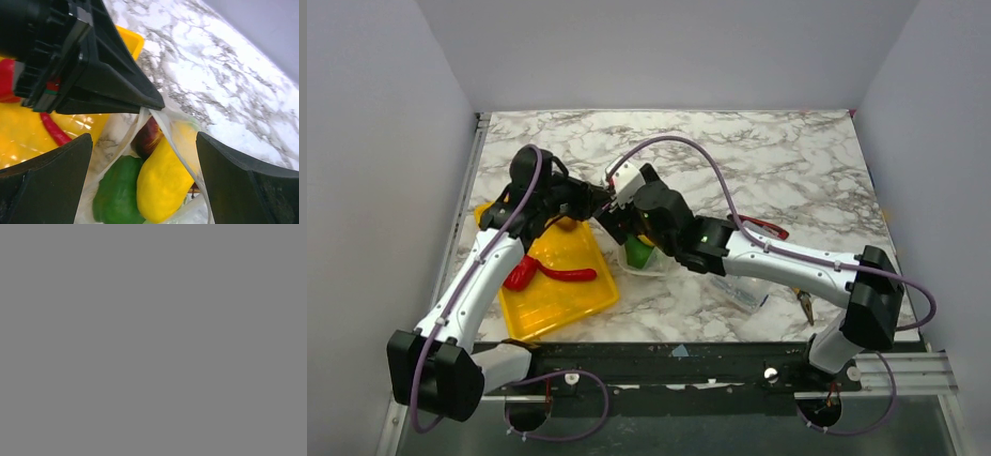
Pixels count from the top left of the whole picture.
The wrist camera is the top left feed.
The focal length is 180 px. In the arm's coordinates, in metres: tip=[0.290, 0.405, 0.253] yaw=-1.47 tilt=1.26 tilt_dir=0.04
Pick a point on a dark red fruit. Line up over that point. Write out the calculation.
Dark red fruit: pixel (149, 135)
Spot straight below the gripper: (130, 157)
Offset right in the image ≈ 0.023 m
Offset up in the image ≈ 0.027 m
Image right, in the arm's axes = (cos(yaw), sin(yaw)) = (cos(-1.47), sin(-1.47)) = (0.101, -0.995)
Image up, in the arm's axes = (-sin(yaw), cos(yaw)) = (0.995, 0.101)
Move = offset right * image right + offset up * image up = 0.023 * (0.101, -0.995) + 0.027 * (0.995, 0.101) = (0.029, -0.020) m
Goal = tip + move = (0.290, 0.405) + (0.029, -0.020) = (0.319, 0.385) m
Length of the move = sqrt(0.029^2 + (-0.020)^2) = 0.035 m
Lined up before moving (within 0.02 m)? 0.035 >= 0.02, so no
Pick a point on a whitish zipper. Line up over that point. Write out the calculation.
Whitish zipper: pixel (166, 131)
Spot straight below the gripper: (130, 157)
Offset right in the image ≈ 0.023 m
Offset up in the image ≈ 0.010 m
Image right, in the arm's axes = (cos(yaw), sin(yaw)) = (cos(-1.47), sin(-1.47)) = (0.101, -0.995)
Image up, in the arm's axes = (-sin(yaw), cos(yaw)) = (0.995, 0.101)
Move = offset right * image right + offset up * image up = 0.023 * (0.101, -0.995) + 0.010 * (0.995, 0.101) = (0.012, -0.022) m
Goal = tip + move = (0.290, 0.405) + (0.012, -0.022) = (0.302, 0.383) m
Length of the move = sqrt(0.012^2 + (-0.022)^2) = 0.025 m
Lined up before moving (within 0.02 m)? 0.025 >= 0.02, so no
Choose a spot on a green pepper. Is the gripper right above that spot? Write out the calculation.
Green pepper: pixel (117, 196)
Spot straight below the gripper: (130, 157)
Offset right in the image ≈ -0.015 m
Offset up in the image ≈ -0.049 m
Image right, in the arm's axes = (cos(yaw), sin(yaw)) = (cos(-1.47), sin(-1.47)) = (0.101, -0.995)
Image up, in the arm's axes = (-sin(yaw), cos(yaw)) = (0.995, 0.101)
Move = offset right * image right + offset up * image up = -0.015 * (0.101, -0.995) + (-0.049) * (0.995, 0.101) = (-0.050, 0.010) m
Goal = tip + move = (0.290, 0.405) + (-0.050, 0.010) = (0.240, 0.415) m
Length of the move = sqrt((-0.050)^2 + 0.010^2) = 0.051 m
Lined up (within 0.02 m)? 0.051 >= 0.02, so no
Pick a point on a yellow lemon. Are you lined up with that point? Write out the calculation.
Yellow lemon: pixel (166, 179)
Spot straight below the gripper: (130, 157)
Offset right in the image ≈ 0.035 m
Offset up in the image ≈ -0.031 m
Image right, in the arm's axes = (cos(yaw), sin(yaw)) = (cos(-1.47), sin(-1.47)) = (0.101, -0.995)
Image up, in the arm's axes = (-sin(yaw), cos(yaw)) = (0.995, 0.101)
Move = offset right * image right + offset up * image up = 0.035 * (0.101, -0.995) + (-0.031) * (0.995, 0.101) = (-0.027, -0.038) m
Goal = tip + move = (0.290, 0.405) + (-0.027, -0.038) = (0.263, 0.367) m
Length of the move = sqrt((-0.027)^2 + (-0.038)^2) = 0.047 m
Lined up (within 0.02 m)? 0.047 >= 0.02, so no
